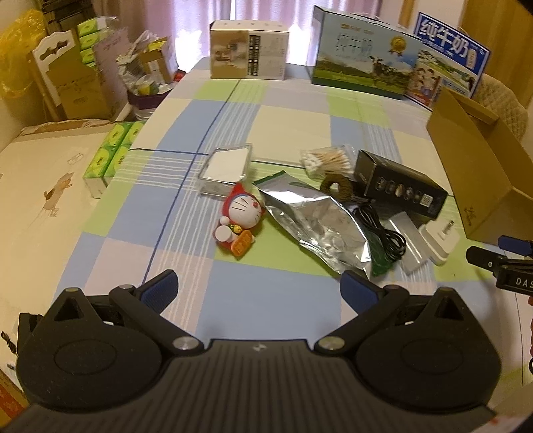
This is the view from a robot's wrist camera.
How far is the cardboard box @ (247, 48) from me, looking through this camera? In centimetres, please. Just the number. 48.5
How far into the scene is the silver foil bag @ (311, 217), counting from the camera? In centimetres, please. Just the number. 28.1
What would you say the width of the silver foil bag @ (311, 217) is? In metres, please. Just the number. 0.065
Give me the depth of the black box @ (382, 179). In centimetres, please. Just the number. 28.3
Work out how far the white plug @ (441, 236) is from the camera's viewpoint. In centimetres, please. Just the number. 27.6
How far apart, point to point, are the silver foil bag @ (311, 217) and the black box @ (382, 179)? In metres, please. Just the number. 0.104
